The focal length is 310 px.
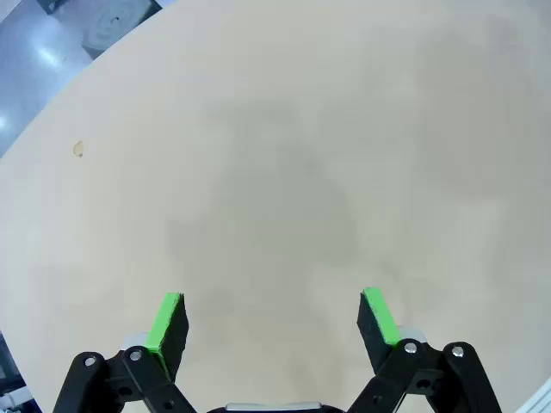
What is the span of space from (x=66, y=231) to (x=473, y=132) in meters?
0.416

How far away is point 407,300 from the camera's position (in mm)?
234

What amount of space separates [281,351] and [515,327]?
22.2 cm

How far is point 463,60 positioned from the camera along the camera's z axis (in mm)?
252

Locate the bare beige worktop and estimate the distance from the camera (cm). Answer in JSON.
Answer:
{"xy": [276, 154], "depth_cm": 26.1}

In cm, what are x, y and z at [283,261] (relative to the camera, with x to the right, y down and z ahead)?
(0.7, 4.1, 24.9)

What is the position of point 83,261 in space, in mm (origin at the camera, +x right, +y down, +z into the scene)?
(-192, 50, 271)

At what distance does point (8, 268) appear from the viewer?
285mm

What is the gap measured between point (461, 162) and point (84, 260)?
370mm

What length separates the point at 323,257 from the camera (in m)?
0.246

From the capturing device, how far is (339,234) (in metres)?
0.247

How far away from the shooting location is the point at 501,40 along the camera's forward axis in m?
0.249

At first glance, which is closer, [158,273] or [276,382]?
[276,382]

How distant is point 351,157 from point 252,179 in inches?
3.35

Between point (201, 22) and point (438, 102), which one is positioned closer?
point (438, 102)

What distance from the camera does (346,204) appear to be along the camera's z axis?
0.818ft

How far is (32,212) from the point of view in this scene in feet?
0.942

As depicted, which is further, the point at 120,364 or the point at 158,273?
the point at 158,273
